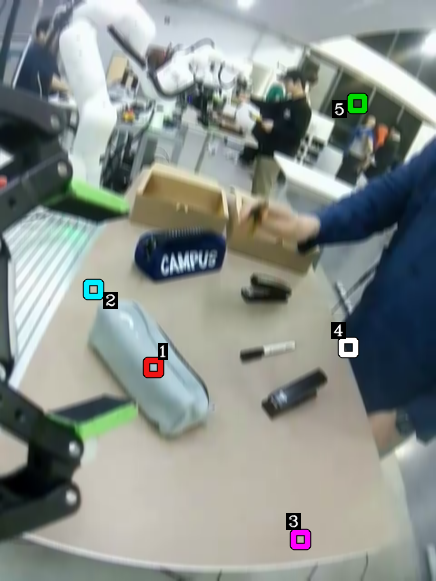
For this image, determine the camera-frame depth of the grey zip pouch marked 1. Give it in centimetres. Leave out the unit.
40.0
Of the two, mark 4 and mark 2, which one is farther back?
mark 4
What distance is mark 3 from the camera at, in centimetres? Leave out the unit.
34.0
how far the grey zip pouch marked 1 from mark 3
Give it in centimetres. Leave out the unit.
31.4
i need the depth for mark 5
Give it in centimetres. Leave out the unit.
492.3
